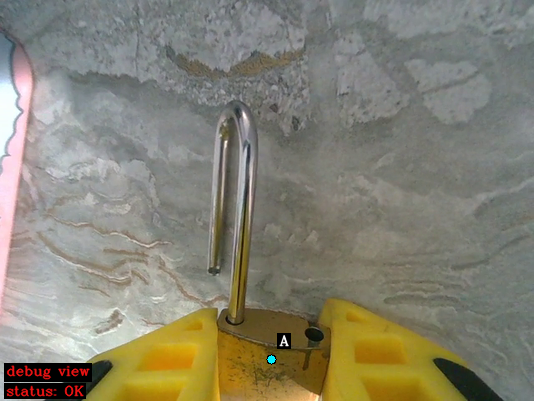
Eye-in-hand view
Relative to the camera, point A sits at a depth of 7.5 cm.
